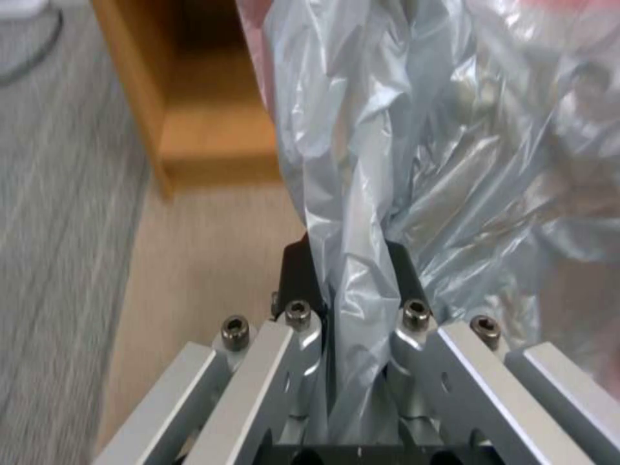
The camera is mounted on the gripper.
The spot at pixel x=61, y=260 appears at a camera distance of 418 mm.
With the spot at pixel x=25, y=234 set to zero depth, the spot at pixel x=94, y=65 sits at 179 mm.
The spot at pixel x=26, y=372 is at a depth of 352 mm.
The z-distance from the camera to the spot at pixel x=200, y=46 is 539 mm.
In this image, the depth of the spot at pixel x=12, y=200 is roughly 456 mm.
